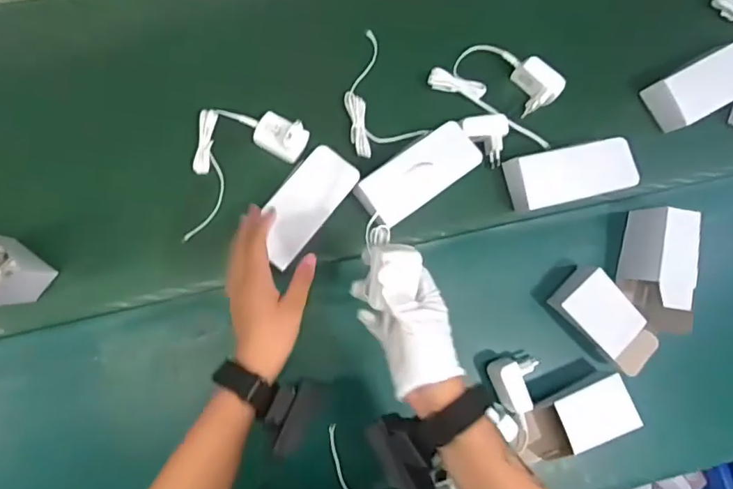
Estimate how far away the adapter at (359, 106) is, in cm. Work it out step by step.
Edge pixels: (366, 30), (474, 84)
Actual size ~ 15.0 cm
Size in pixels = sqrt((474 - 366)**2 + (84 - 30)**2) = 121 px
Focal length ~ 520 px
Distance = focal length * actual size / size in pixels = 520 * 15.0 / 121 = 64.5 cm
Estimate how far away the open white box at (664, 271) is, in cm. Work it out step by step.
Edge pixels: (671, 207), (656, 333)
Actual size ~ 15.2 cm
Size in pixels = sqrt((671 - 656)**2 + (333 - 207)**2) = 127 px
Distance = focal length * actual size / size in pixels = 520 * 15.2 / 127 = 62.2 cm
